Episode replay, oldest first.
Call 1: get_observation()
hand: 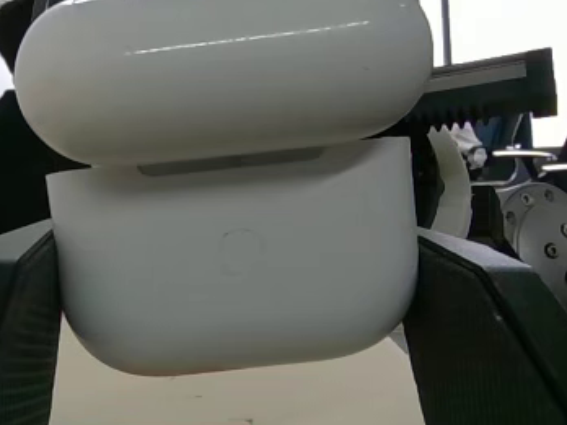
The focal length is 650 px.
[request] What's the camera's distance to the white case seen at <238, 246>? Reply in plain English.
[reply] Roughly 0.086 metres.
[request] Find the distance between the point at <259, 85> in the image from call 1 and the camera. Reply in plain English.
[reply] 0.074 metres or so.
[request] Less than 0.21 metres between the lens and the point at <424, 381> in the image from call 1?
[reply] Yep
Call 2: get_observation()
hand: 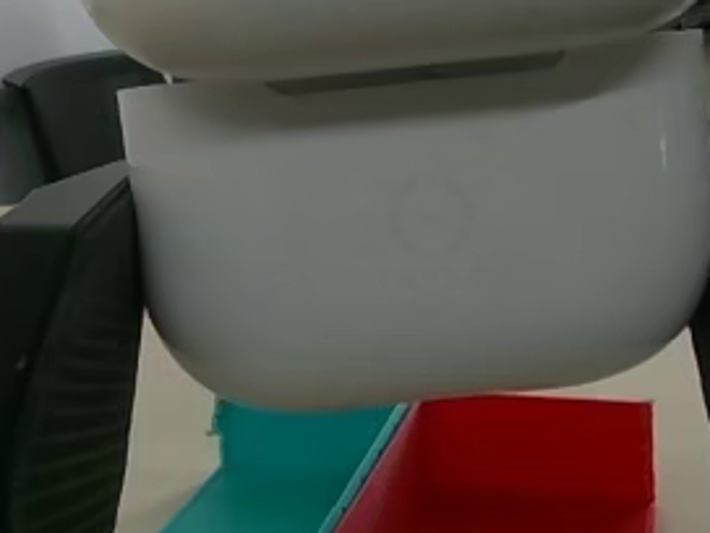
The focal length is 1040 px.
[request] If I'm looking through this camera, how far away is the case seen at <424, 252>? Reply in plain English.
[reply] Roughly 0.087 metres from the viewpoint.
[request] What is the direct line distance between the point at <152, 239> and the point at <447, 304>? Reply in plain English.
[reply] ~0.026 metres
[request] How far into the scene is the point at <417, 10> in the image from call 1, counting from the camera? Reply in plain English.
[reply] The depth is 0.082 metres.
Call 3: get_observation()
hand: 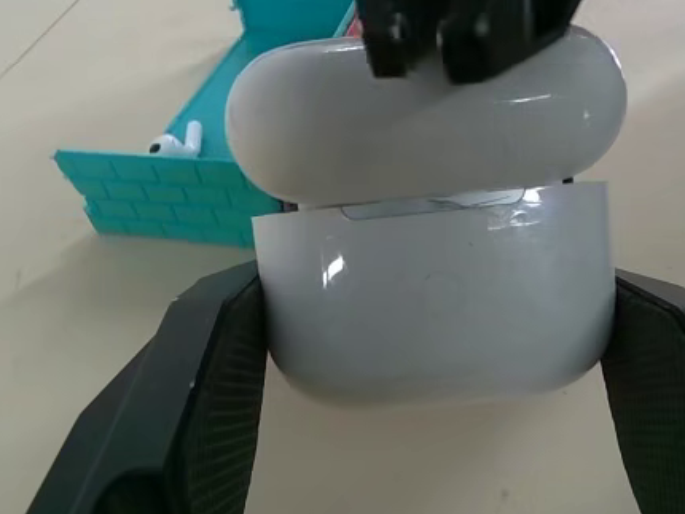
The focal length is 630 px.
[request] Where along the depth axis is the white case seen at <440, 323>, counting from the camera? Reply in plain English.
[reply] Maybe 0.083 metres.
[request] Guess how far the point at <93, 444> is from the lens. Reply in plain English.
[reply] Close to 0.063 metres.
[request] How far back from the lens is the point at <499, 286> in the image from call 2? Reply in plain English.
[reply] It's about 0.088 metres away.
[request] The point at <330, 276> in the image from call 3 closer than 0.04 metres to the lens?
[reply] Nope
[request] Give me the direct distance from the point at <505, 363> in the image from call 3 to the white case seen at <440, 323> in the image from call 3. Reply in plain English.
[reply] About 0.010 metres, straight-line.
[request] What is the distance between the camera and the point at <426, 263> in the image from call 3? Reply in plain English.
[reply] About 0.084 metres.
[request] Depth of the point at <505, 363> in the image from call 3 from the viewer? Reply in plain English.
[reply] 0.083 metres or so.
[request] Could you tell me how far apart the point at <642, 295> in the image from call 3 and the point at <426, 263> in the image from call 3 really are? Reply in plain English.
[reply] It's about 0.030 metres.
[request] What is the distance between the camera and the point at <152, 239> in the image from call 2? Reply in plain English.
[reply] That's 0.090 metres.
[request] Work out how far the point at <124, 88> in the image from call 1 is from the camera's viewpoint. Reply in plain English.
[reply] About 0.073 metres.
